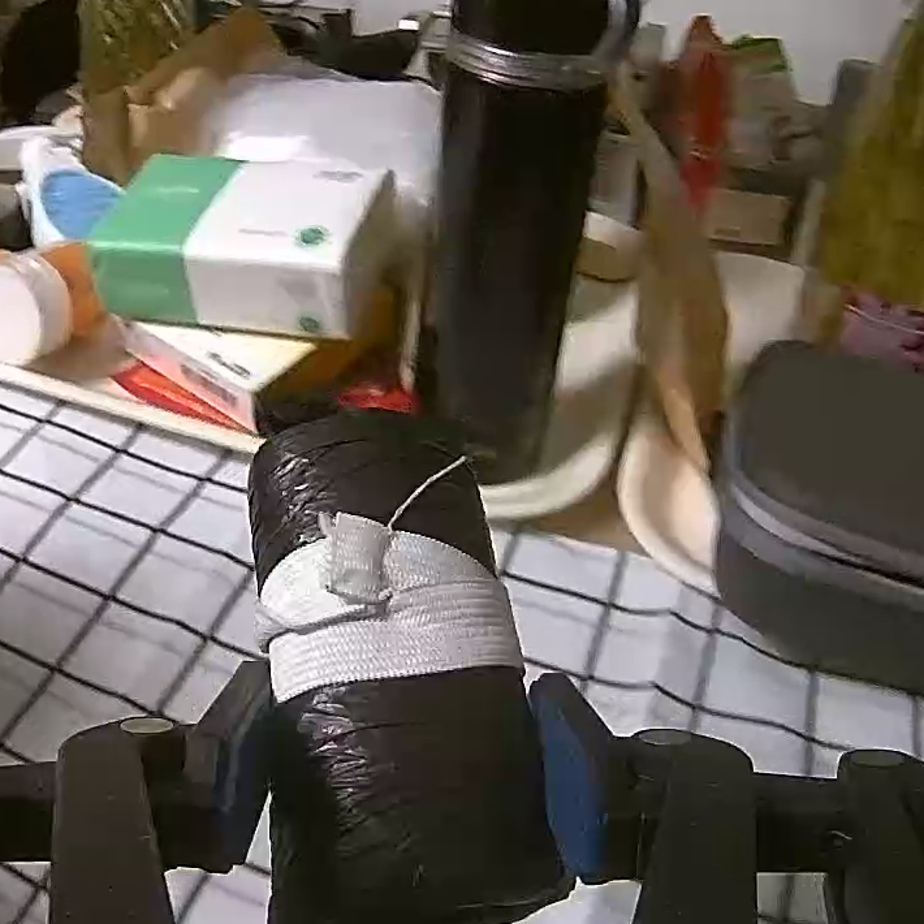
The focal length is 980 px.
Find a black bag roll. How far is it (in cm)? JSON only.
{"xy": [409, 830], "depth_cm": 11.2}
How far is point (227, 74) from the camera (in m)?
0.58
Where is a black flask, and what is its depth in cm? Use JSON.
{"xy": [547, 8], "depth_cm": 30.9}
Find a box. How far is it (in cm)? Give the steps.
Pixel: (214, 244)
Opposite edges: (92, 229), (390, 259)
Size in pixels = √((390 - 92)² + (259 - 229)²) = 300 px
Real size ≈ 14.5 cm
Distance from the camera = focal length · real size / size in pixels = 980 · 14.5 / 300 = 47.4 cm
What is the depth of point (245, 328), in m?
0.46
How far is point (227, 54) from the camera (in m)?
0.59
